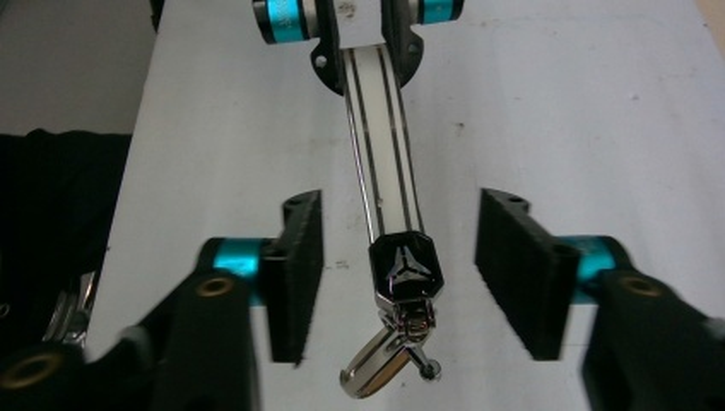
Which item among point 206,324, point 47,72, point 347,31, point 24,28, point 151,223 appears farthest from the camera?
point 24,28

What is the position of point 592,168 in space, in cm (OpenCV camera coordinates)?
(17.8, -2.8, 28.6)

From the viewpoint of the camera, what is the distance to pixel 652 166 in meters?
0.29

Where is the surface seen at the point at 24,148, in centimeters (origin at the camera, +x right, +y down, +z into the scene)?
(-31.4, -5.3, 34.4)

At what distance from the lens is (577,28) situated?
1.120 feet

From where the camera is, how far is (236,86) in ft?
1.01

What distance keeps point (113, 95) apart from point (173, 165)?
78.6cm

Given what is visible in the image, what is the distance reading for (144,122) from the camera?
0.29m

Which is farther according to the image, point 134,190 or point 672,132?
point 672,132

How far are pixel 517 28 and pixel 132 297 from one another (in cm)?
38.1

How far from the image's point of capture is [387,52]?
0.12 m

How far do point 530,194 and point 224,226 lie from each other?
0.22m

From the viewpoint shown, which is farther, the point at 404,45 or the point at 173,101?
the point at 173,101

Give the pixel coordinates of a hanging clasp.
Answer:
(382, 363)

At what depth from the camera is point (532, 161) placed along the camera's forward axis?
28.7 centimetres

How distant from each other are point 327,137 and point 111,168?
8.51 inches

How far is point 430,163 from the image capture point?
0.28 metres

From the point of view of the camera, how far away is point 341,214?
267 millimetres
